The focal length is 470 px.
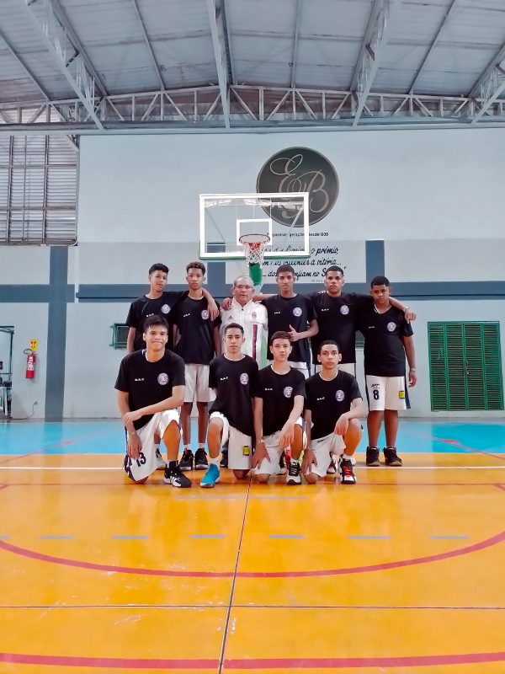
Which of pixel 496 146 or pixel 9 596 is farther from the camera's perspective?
pixel 496 146

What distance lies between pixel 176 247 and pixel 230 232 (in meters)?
1.52

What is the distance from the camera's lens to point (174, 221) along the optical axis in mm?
12695

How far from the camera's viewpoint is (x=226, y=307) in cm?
479

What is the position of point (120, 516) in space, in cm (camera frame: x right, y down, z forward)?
(-81, 111, 288)

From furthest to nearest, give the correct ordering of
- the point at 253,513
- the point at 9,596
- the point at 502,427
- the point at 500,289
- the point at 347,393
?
the point at 500,289
the point at 502,427
the point at 347,393
the point at 253,513
the point at 9,596

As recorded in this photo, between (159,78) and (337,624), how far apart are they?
1437cm

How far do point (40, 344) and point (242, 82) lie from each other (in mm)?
9252

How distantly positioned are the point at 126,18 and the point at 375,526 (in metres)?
12.3

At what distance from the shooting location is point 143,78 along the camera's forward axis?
12984mm

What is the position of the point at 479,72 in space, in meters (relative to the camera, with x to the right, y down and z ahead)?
(5.98, -6.96, 12.30)

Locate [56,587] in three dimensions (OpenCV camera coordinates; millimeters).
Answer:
(-786, 1006, 1874)

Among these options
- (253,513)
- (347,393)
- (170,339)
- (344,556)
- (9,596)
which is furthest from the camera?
(170,339)

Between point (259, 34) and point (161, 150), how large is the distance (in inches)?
151

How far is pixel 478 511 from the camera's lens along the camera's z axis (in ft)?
9.62

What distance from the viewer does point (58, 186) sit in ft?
50.8

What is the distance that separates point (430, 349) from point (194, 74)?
9902 mm

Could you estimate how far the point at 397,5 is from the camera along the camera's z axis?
29.9 ft

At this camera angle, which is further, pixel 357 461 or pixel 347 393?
pixel 357 461

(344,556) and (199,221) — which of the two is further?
(199,221)

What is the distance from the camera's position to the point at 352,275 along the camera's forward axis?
12.5 m

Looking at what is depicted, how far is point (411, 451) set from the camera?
18.8 ft

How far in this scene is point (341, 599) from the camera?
1758 millimetres
